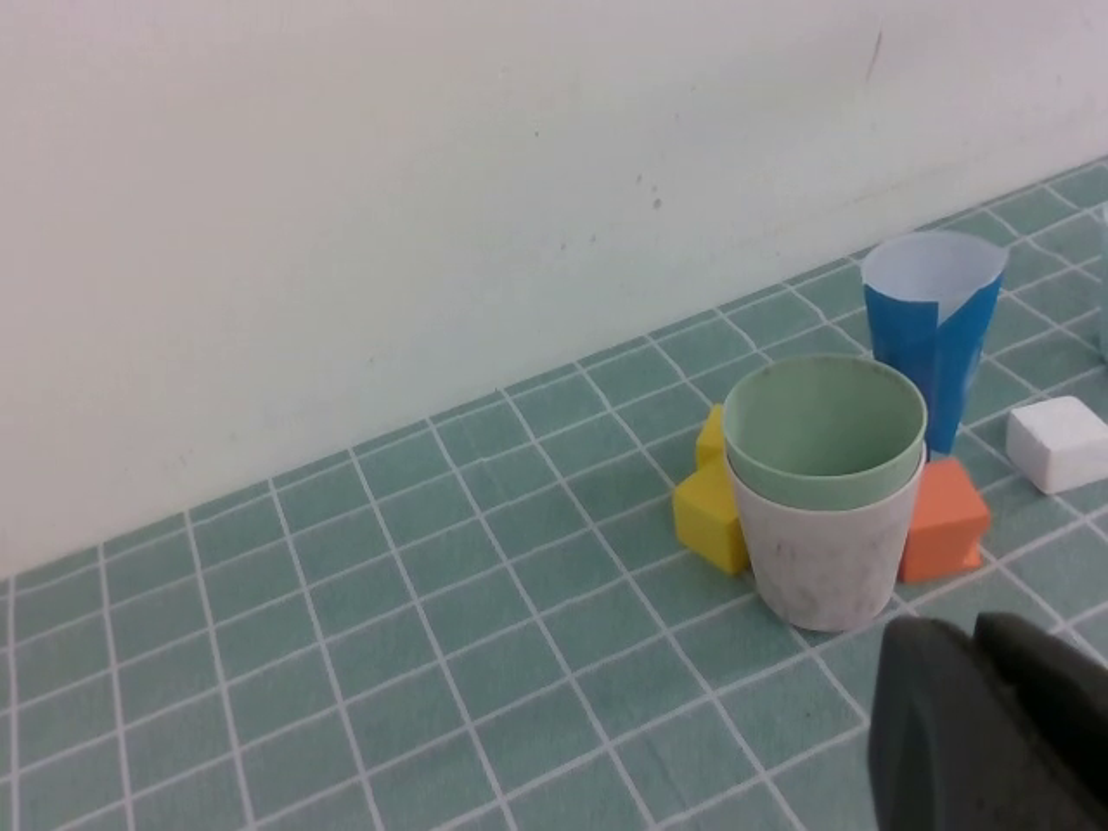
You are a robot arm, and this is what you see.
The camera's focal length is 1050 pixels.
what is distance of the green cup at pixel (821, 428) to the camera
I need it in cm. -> roughly 46.9 cm
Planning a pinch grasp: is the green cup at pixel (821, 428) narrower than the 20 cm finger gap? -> yes
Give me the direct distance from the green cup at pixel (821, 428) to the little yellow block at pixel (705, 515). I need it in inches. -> roughly 2.7 in
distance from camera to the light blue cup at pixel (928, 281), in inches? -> roughly 18.3 in
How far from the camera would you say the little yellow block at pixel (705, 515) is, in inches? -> roughly 19.6 in
